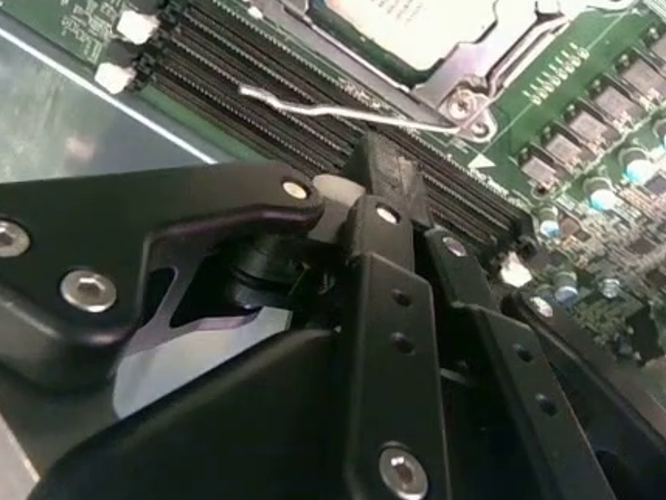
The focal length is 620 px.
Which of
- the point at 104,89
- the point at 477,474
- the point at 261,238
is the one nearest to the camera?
the point at 477,474

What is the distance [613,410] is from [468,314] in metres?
0.029

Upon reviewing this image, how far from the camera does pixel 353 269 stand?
0.101 m

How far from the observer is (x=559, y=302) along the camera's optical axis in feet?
0.783

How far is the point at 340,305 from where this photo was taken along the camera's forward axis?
9.8 centimetres

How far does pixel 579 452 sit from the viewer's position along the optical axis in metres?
0.081

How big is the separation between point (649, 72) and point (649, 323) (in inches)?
4.12

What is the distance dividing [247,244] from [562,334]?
61mm

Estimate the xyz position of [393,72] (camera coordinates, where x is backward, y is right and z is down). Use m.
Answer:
(-0.190, 0.019, -0.056)

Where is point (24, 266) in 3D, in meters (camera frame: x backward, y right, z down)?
(-0.071, -0.036, 0.002)

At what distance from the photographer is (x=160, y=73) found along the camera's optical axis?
0.664 feet

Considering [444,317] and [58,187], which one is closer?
[58,187]

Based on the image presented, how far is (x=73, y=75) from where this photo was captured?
0.206 metres

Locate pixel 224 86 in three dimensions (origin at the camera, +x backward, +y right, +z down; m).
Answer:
(-0.204, -0.036, -0.055)

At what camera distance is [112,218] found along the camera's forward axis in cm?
8.5

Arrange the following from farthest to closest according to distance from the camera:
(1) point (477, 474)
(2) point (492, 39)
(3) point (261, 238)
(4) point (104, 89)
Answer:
(4) point (104, 89)
(2) point (492, 39)
(3) point (261, 238)
(1) point (477, 474)

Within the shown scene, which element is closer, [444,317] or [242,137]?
[444,317]

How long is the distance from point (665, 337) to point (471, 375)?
16.7 centimetres

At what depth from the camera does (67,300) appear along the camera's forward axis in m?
0.071

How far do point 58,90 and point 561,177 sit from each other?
171 mm

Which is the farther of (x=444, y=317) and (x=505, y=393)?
(x=444, y=317)

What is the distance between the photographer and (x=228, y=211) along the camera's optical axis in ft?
0.326

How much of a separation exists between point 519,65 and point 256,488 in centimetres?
15.3
